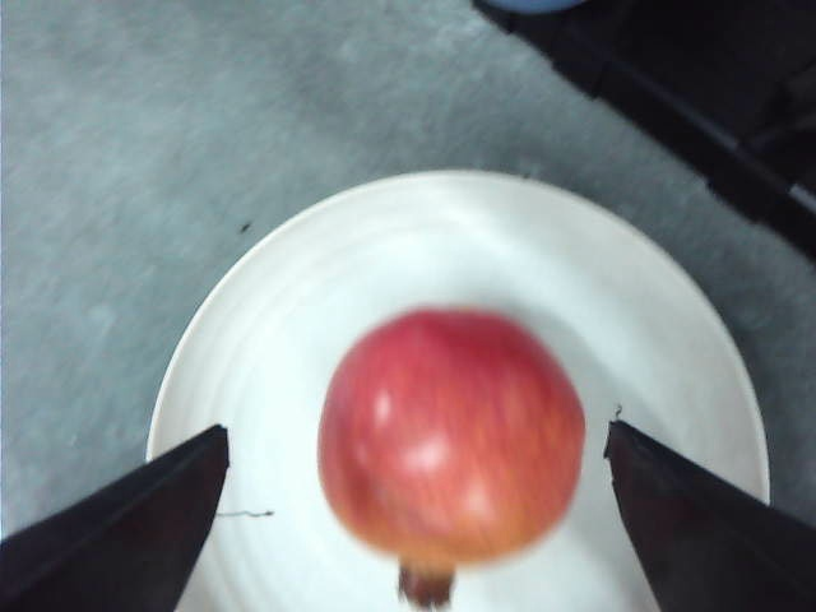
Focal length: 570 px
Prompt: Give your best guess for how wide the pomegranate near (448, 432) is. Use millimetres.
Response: 77 millimetres

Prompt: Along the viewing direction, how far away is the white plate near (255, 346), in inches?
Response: 8.6 inches

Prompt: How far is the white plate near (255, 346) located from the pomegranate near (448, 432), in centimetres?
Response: 10.4 centimetres

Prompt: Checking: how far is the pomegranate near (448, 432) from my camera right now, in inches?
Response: 5.7 inches

